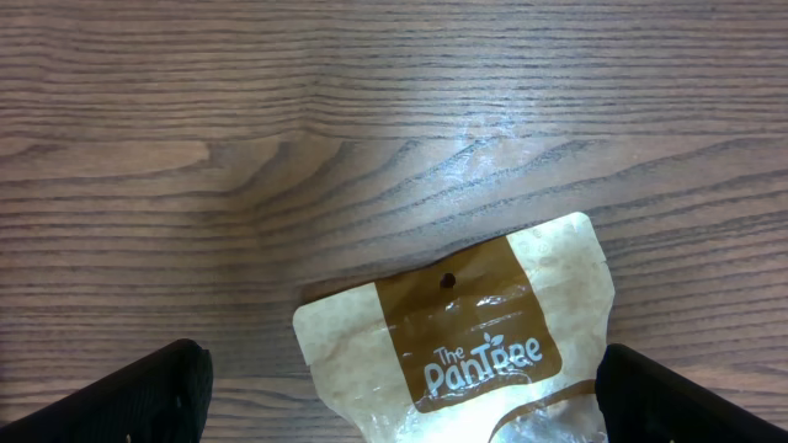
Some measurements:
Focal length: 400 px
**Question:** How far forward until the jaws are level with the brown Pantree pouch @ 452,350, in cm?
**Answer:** 6.8cm.

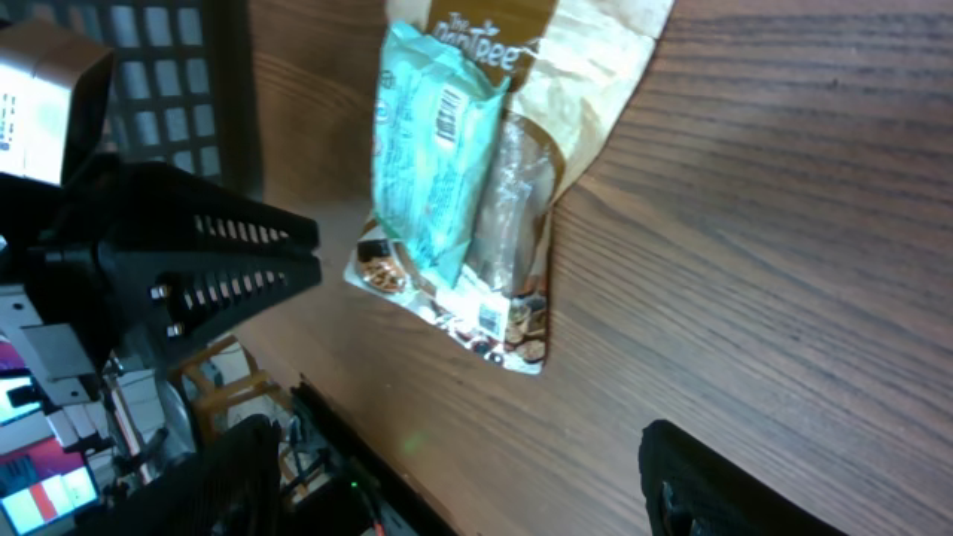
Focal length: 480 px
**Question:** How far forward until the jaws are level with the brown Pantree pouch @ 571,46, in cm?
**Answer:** 16.1cm.

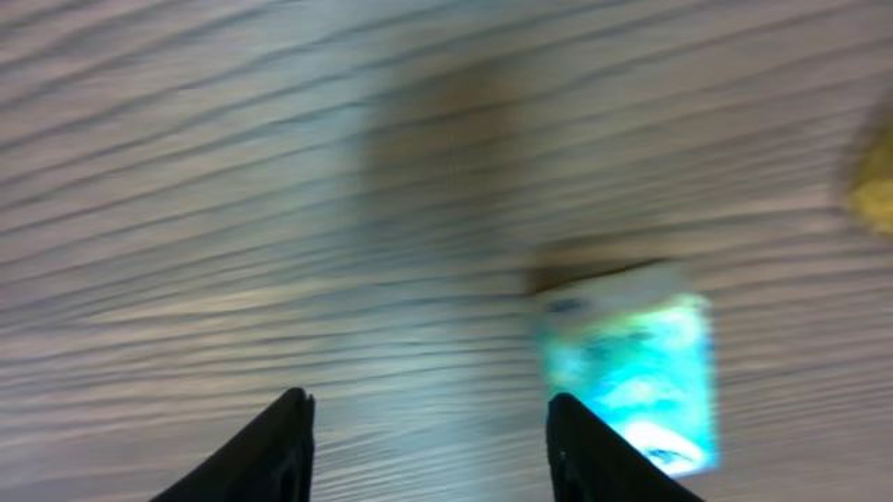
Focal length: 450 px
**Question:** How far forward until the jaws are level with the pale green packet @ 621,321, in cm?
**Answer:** 4.9cm.

